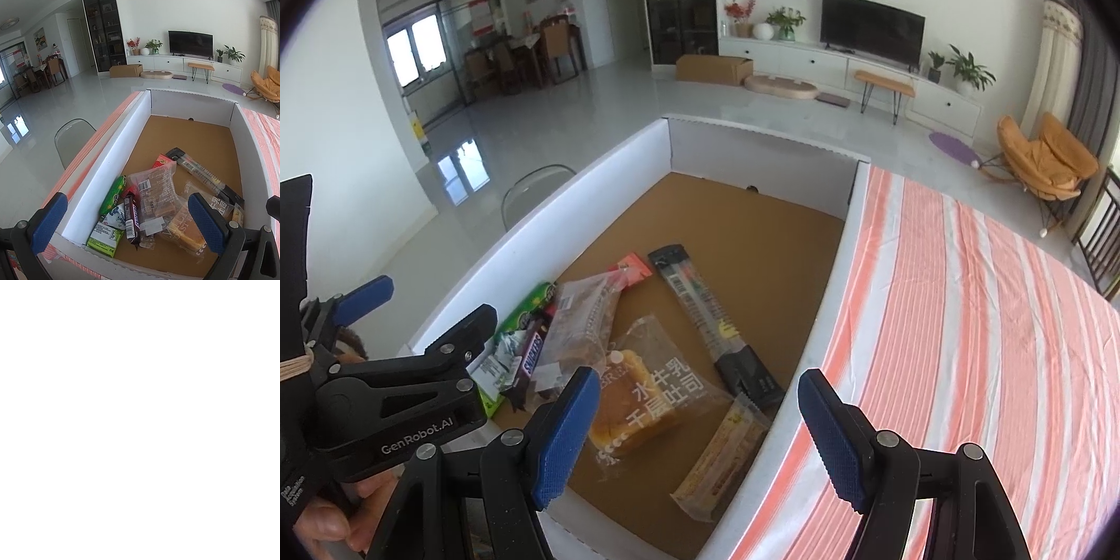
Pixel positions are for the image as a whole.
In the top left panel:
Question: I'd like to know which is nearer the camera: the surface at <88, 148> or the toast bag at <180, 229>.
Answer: the toast bag at <180, 229>

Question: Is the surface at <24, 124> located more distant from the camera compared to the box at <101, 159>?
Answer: yes

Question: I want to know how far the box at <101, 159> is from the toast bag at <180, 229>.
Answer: approx. 17.2 cm

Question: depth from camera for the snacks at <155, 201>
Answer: approx. 22.4 cm

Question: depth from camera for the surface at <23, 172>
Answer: approx. 108.5 cm

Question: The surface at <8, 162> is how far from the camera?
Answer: approx. 119.0 cm

